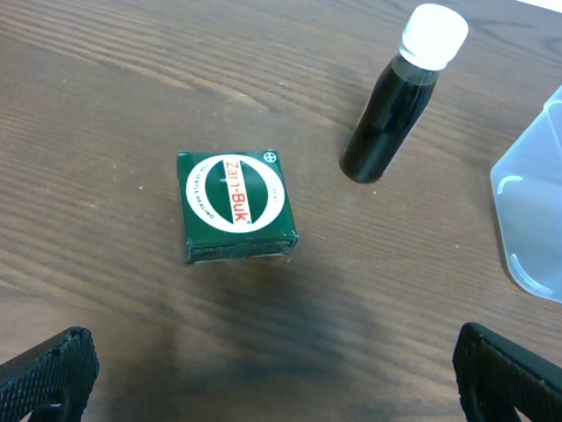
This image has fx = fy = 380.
[request] Say the depth of pixel 329,76. No need to be exact.
[reply] 341 mm
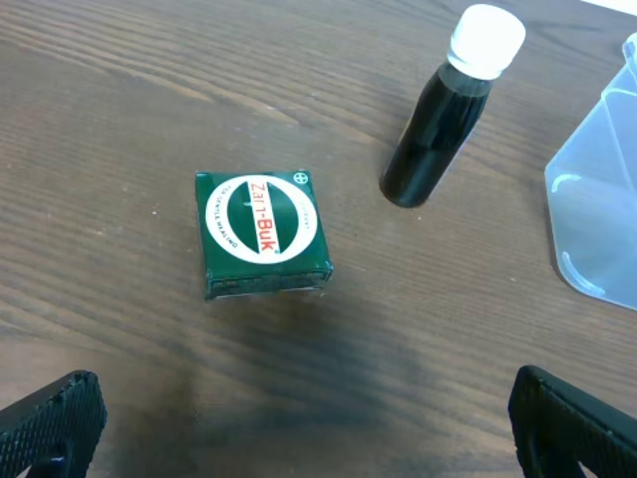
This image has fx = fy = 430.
[request] Say the depth of pixel 289,150. No need to be exact.
[reply] 283 mm
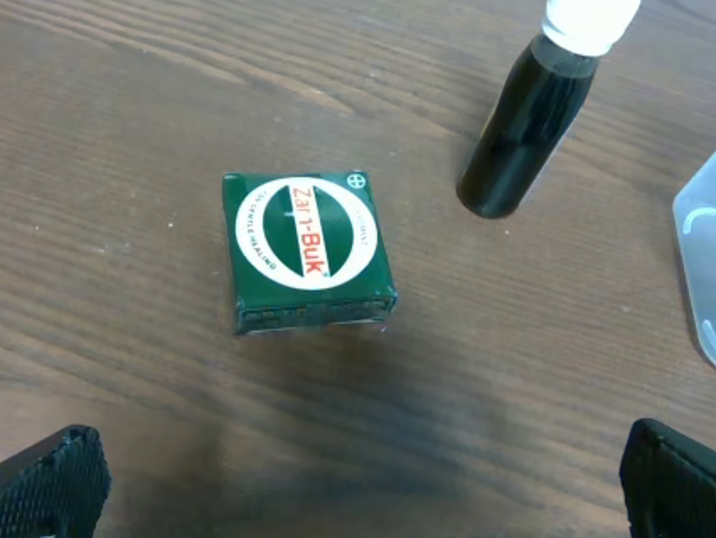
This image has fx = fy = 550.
[request] Say the depth of pixel 587,262. No need to be exact.
[reply] 270 mm
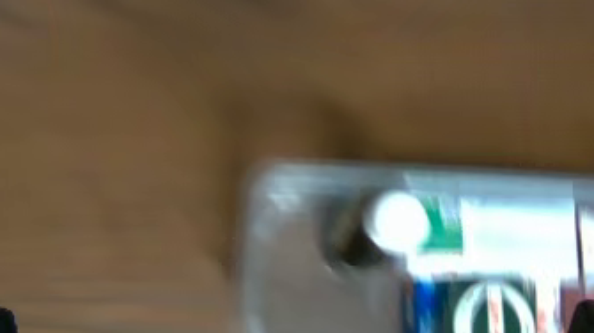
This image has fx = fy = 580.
[request] Say the depth of pixel 105,188. No need to be exact.
[reply] 406 mm
